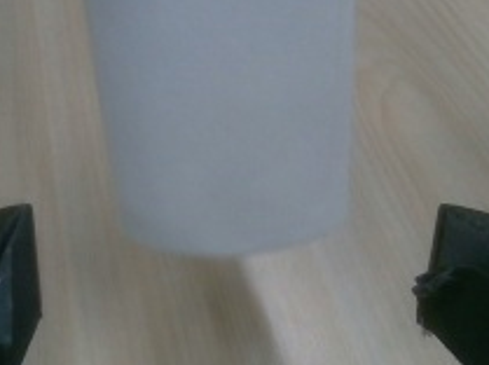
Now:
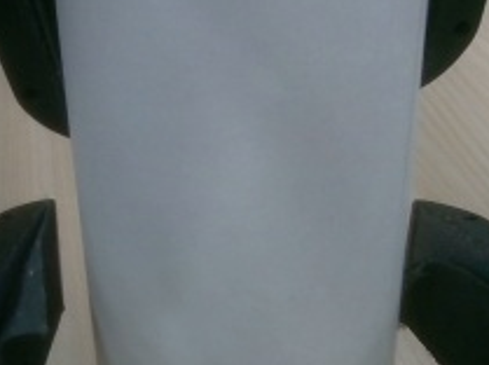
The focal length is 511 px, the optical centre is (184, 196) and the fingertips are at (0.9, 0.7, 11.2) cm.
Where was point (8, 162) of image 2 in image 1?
[19, 64]
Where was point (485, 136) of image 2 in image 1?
[480, 32]
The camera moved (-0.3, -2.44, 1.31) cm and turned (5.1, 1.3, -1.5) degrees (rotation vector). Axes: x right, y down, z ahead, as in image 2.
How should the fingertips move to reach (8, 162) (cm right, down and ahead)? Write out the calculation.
Match in image 1: (19, 64)
Lens distortion: small
Without the rotation = (19, 64) rotated by (-5.1, -1.3, 1.5) degrees = (12, 106)
Parallax in y = 106 - 162 = -56 px
Pixels from centre = 106 - 196 = -90 px
Depth = (focal length · move down - pixels from centre · move ahead) / parallax = (511 · (-2.44) - (-90) · 1.31) / (-56) = (-1246.84 - (-117.9)) / (-56) = -1128.94 / (-56) = 20.2 cm
Right of the camera = (x - centre x) · depth / focal length = (8 - 184) · 20.2 / 511 = -7.0 cm
Down from the camera = (y - centre y) · depth / focal length = (162 - 196) · 20.2 / 511 = -1.3 cm
From the fingertips = (right, down, depth) - fingertips = (-7.0, -1.3, 20.2) - (0.9, 0.7, 11.2) = (-7.9, -2.0, 9.0) cm
If I closed now, would that point be between the fingertips? no
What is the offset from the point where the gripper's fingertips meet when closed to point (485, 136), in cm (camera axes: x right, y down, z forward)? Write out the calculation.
Match in image 1: (480, 32)
Lens distortion: small
Without the rotation = (480, 32) rotated by (-5.1, -1.3, 1.5) degrees = (462, 90)
Parallax in y = 90 - 136 = -46 px
Pixels from centre = 90 - 196 = -106 px
Depth = (focal length · move down - pixels from centre · move ahead) / parallax = (511 · (-2.44) - (-106) · 1.31) / (-46) = (-1246.84 - (-138.86)) / (-46) = -1107.98 / (-46) = 24.1 cm
Right of the camera ≈ 14.4 cm
Down from the camera ≈ -2.9 cm
From the fingertips = (right, down, depth) - fingertips = (14.4, -2.9, 24.1) - (0.9, 0.7, 11.2) = (13.5, -3.6, 12.9) cm
If I closed now, would that point be between the fingertips? no
